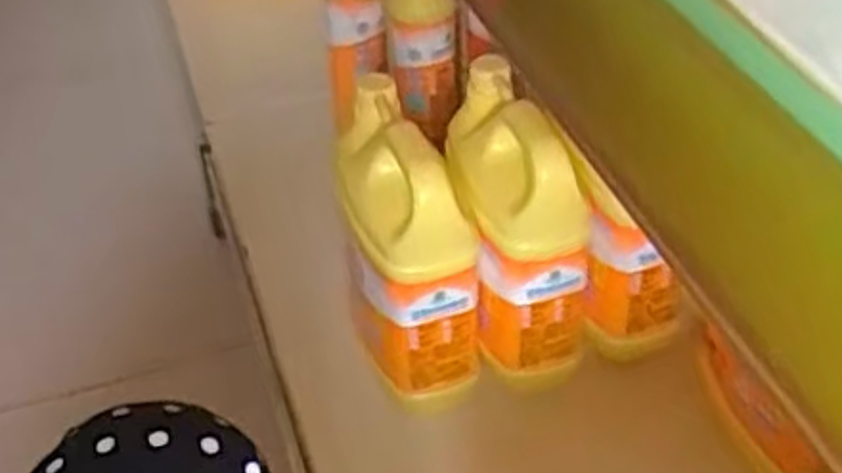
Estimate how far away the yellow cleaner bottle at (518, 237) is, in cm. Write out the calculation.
Edge pixels: (490, 55), (550, 376)
Physical size ≈ 23.4 cm
Size in pixels = √((550 − 490)² + (376 − 55)²) = 327 px
Focal length ≈ 1080 px
Distance = focal length × physical size ÷ size in pixels = 1080 × 23.4 ÷ 327 = 77.3 cm
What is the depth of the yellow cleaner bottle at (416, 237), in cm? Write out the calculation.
Edge pixels: (386, 75), (429, 400)
Physical size ≈ 22.9 cm
Size in pixels = √((429 − 386)² + (400 − 75)²) = 328 px
Distance = focal length × physical size ÷ size in pixels = 1080 × 22.9 ÷ 328 = 75.4 cm
